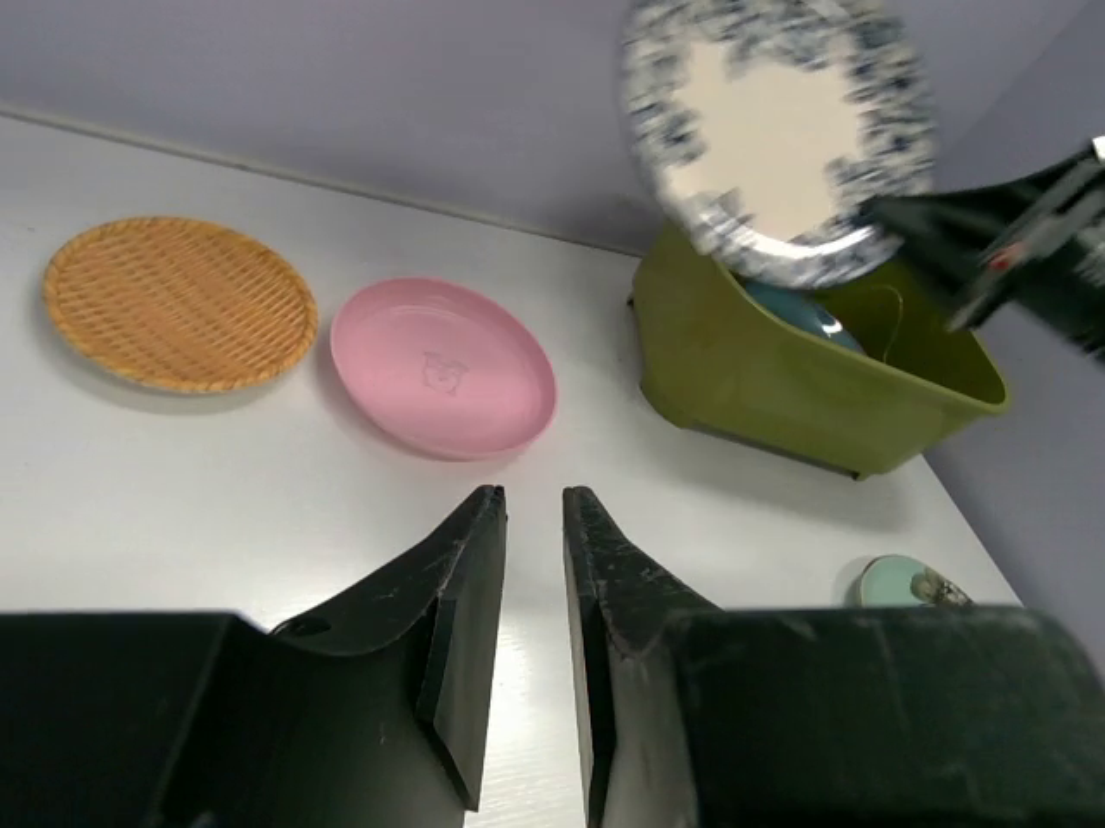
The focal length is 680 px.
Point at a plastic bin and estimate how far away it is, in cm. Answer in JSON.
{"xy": [734, 371], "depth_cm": 61.3}
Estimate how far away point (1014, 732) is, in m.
0.030
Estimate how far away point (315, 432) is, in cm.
49.2
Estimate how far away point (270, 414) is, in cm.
48.5
